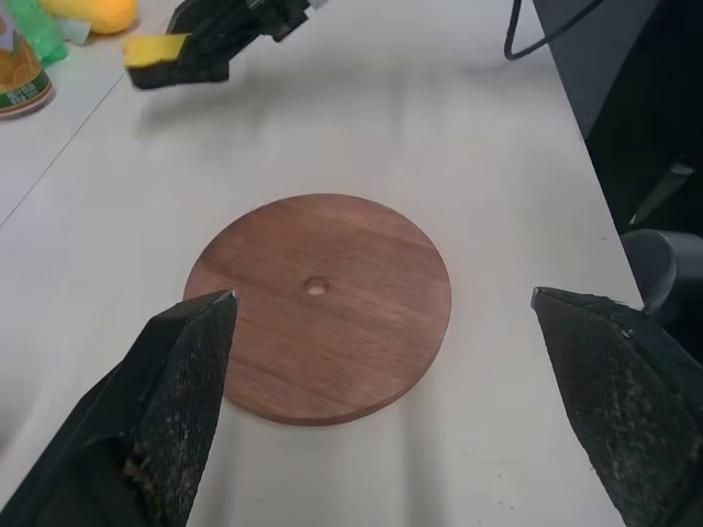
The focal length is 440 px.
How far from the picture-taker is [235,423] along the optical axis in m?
0.198

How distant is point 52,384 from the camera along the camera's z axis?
214 millimetres

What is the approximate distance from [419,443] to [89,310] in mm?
191

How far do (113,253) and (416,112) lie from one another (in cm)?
24.3

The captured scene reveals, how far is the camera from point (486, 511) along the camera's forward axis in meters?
0.175

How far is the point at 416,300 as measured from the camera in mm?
224

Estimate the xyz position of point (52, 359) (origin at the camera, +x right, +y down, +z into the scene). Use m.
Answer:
(-0.156, 0.049, 0.223)

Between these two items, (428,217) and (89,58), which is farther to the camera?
(89,58)

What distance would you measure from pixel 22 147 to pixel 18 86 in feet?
0.168

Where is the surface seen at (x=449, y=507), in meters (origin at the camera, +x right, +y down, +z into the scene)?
(0.040, 0.100, 0.176)

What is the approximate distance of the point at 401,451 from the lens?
7.46 inches

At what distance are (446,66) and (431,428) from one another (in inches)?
12.62

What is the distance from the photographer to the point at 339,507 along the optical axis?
0.177 metres

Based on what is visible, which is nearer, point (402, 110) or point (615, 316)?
point (615, 316)

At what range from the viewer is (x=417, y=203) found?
0.281 meters

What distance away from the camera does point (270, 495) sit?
0.180m

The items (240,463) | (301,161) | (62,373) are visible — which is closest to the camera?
(240,463)

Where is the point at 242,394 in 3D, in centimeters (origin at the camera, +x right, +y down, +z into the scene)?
(-5.0, 5.9, 19.8)

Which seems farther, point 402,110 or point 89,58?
point 89,58

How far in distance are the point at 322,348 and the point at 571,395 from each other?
0.137m

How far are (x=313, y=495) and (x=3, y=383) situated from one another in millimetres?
168

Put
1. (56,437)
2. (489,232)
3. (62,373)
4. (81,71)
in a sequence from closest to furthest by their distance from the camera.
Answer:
(56,437)
(62,373)
(489,232)
(81,71)

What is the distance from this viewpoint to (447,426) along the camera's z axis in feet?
0.641
